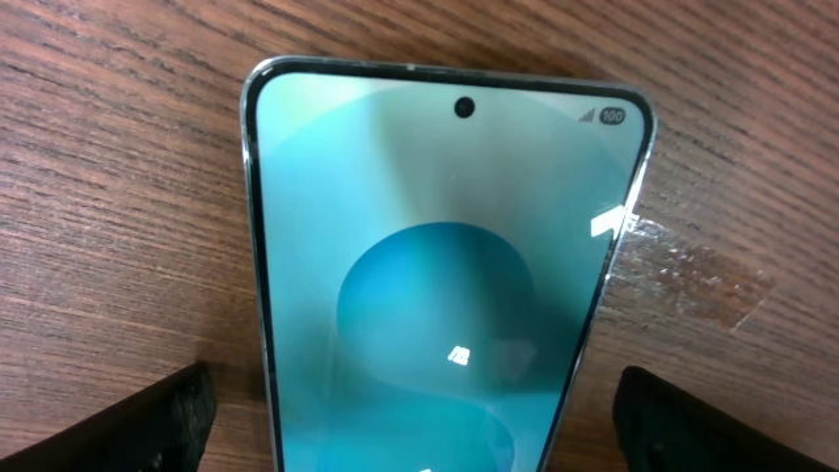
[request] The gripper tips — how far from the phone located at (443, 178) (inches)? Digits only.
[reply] 1.9
